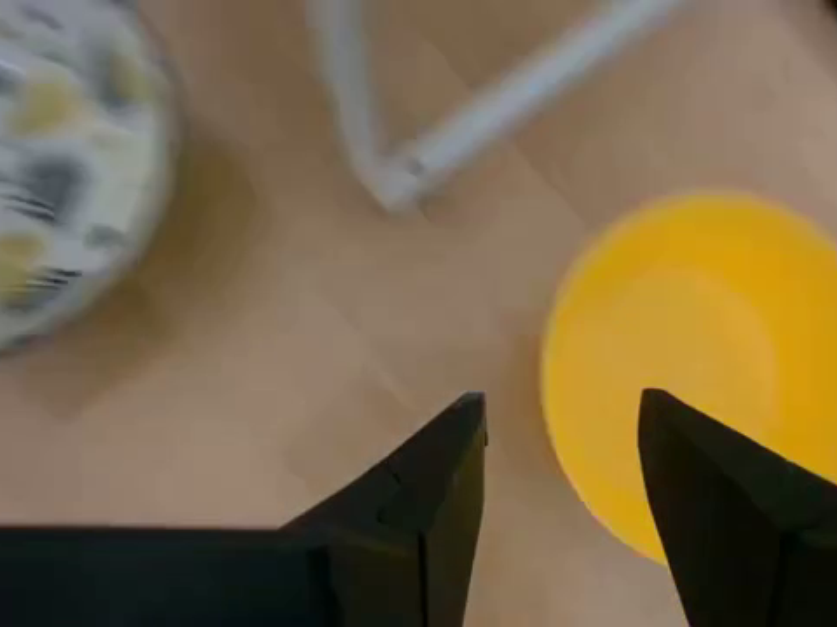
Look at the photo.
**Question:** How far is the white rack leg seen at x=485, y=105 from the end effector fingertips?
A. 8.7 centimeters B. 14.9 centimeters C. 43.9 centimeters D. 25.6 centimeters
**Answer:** B

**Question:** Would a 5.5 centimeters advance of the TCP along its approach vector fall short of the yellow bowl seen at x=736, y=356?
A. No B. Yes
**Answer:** B

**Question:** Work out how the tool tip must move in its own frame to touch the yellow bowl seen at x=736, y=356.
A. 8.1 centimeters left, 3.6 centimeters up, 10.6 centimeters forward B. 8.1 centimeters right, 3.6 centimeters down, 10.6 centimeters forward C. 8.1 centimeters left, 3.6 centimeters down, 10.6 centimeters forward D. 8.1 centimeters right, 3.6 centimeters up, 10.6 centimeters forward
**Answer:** B

